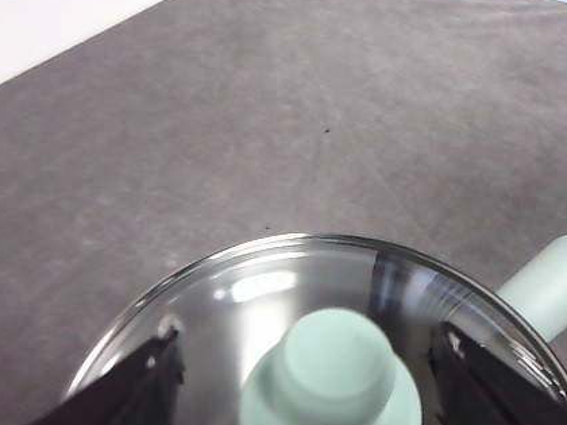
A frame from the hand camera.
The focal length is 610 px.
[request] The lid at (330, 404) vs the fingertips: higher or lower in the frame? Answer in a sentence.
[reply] The lid at (330, 404) is lower in the frame.
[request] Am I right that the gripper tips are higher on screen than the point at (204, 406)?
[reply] Yes.
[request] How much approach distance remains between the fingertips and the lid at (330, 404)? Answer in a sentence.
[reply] The lid at (330, 404) is 1.6 centimetres ahead.
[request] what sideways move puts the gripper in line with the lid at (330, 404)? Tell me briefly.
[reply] Looks like 0.4 centimetres to the right.
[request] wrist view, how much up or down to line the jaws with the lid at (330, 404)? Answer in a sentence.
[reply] Jog 2.8 centimetres down.
